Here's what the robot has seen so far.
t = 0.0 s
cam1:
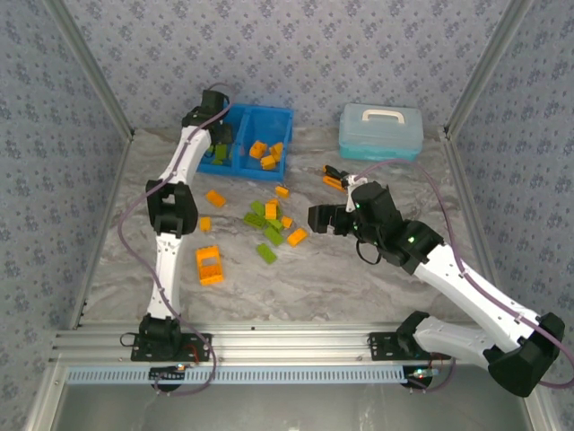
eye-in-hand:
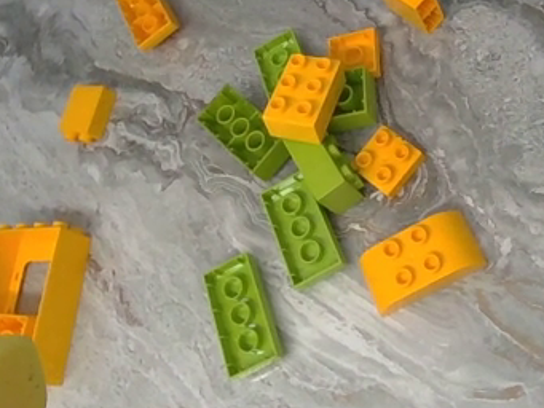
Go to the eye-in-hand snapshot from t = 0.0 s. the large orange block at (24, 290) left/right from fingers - left by 22.2 centimetres
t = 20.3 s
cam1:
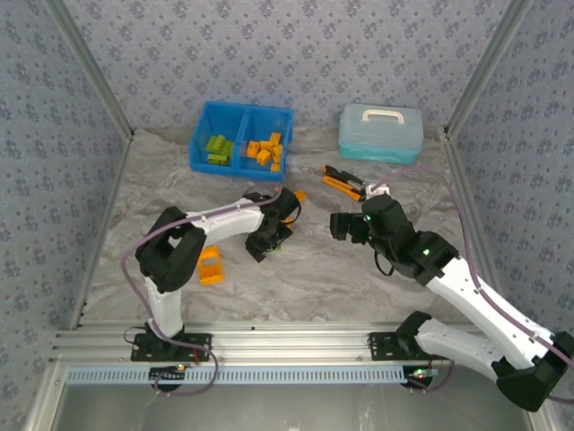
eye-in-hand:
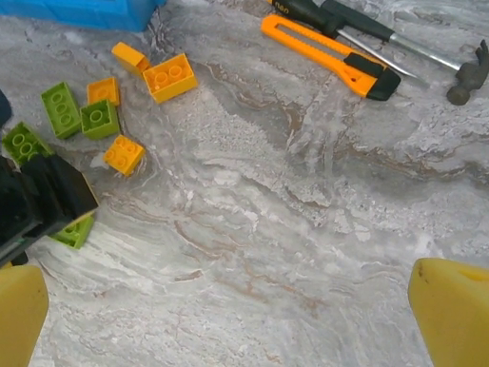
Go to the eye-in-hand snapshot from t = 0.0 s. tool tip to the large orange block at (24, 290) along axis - 27.5 centimetres
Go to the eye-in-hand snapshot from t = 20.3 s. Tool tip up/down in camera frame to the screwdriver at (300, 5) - up
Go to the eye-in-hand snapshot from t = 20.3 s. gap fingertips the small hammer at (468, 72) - 33.2 centimetres
